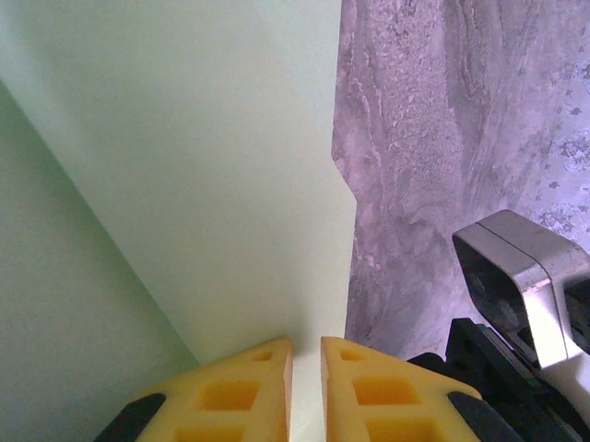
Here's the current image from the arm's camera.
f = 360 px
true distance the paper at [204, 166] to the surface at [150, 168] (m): 0.011
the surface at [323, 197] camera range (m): 0.104
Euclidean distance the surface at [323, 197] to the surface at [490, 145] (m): 0.191
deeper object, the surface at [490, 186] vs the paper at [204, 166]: surface at [490, 186]
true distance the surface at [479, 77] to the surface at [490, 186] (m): 0.112
